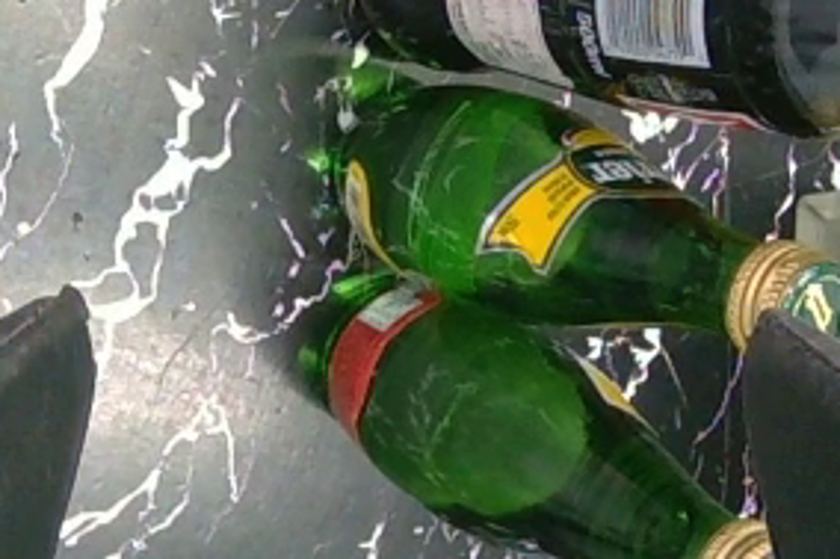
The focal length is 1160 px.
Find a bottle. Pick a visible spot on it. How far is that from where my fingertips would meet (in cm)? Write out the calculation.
Where the fingertips would meet: pixel (411, 324), depth: about 14.9 cm
Bottle: pixel (489, 421), depth: about 32.8 cm
Ahead = object depth - fingertip depth = 32.8 - 14.9 = 17.9 cm
Right of the fingertips: about 2.0 cm
Down from the fingertips: about 5.0 cm
Distance = sqrt(ahead^2 + right^2 + down^2) = sqrt(17.9^2 + 2.0^2 + 5.0^2) = 18.7 cm
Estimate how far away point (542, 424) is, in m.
0.319
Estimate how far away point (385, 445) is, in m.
0.362
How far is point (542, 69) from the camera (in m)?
0.312
